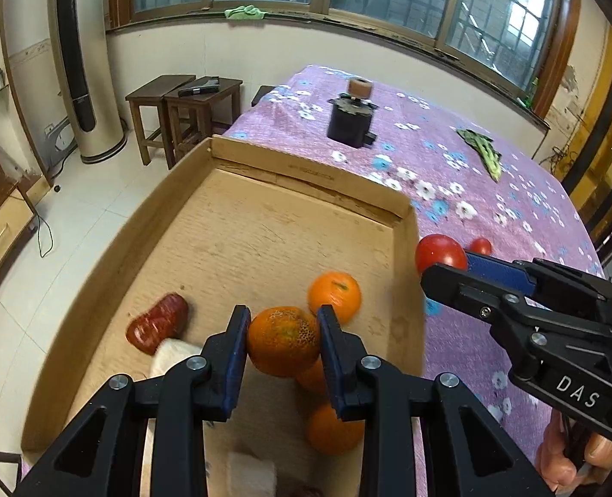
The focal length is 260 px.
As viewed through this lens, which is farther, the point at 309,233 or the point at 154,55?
the point at 154,55

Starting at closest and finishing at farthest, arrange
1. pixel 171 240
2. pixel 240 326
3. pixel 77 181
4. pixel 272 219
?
pixel 240 326 < pixel 171 240 < pixel 272 219 < pixel 77 181

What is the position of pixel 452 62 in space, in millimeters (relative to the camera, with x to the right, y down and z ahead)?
(747, -895, 902)

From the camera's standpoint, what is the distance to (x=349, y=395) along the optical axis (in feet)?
0.232

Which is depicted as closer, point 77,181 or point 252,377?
point 252,377

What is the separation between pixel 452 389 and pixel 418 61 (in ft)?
4.577

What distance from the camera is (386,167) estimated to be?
0.306 m

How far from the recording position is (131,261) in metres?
0.157

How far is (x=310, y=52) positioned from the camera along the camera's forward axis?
104.6 cm

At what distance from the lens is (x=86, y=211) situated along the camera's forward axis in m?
1.070

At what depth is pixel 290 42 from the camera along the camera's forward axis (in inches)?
40.11

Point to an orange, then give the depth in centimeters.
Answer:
[283, 340], 9.9 centimeters

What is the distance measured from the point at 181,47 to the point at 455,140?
1.497 meters

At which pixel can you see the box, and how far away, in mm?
(308, 186), 248 mm

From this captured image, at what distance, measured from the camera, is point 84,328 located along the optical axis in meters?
0.115

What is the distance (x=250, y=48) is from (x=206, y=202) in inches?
51.93

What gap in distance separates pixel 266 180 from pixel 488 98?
142.0 centimetres

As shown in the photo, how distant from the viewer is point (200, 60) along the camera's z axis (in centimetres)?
113.0

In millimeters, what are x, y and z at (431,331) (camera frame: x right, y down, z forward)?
(107, 69, 198)
